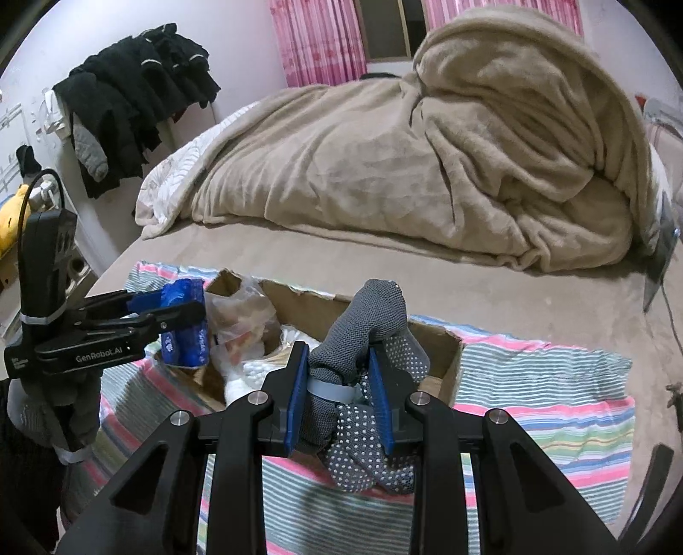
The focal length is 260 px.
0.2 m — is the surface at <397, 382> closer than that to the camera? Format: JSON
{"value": true}
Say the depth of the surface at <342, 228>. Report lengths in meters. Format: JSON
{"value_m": 0.431}
